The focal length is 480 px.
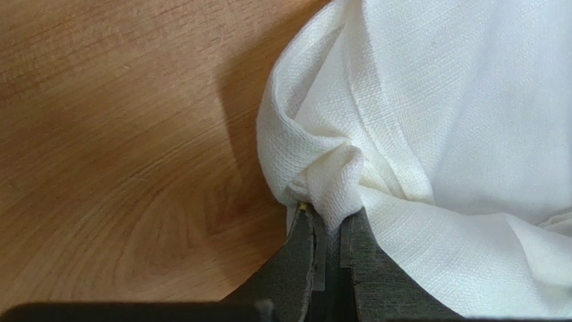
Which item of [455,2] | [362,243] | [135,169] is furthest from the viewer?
[455,2]

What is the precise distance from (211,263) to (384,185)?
2.54 inches

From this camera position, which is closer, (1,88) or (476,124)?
(1,88)

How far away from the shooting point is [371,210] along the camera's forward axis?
161mm

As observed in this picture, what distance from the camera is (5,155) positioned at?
11.6 centimetres

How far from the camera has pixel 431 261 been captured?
167 mm

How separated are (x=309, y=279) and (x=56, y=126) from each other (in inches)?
2.86

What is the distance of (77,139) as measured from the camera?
0.400 feet

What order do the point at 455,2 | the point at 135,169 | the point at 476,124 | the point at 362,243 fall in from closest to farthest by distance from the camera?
1. the point at 362,243
2. the point at 135,169
3. the point at 455,2
4. the point at 476,124

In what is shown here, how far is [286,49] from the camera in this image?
136mm

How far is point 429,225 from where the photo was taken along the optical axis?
17.0 centimetres

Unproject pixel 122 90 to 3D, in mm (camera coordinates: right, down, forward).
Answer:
(-40, -17, 122)

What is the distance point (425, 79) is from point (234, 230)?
82mm

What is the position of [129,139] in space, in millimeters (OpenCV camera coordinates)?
(-40, -6, 127)

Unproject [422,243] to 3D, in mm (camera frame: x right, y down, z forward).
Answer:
(50, 30, 167)

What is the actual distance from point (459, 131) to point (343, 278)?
114 millimetres

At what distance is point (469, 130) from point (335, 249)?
0.106m

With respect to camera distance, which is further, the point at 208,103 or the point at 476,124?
the point at 476,124

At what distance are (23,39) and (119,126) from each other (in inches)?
1.11

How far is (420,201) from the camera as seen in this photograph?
0.177 meters

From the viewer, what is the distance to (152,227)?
13.9 cm

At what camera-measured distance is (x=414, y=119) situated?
6.41 inches
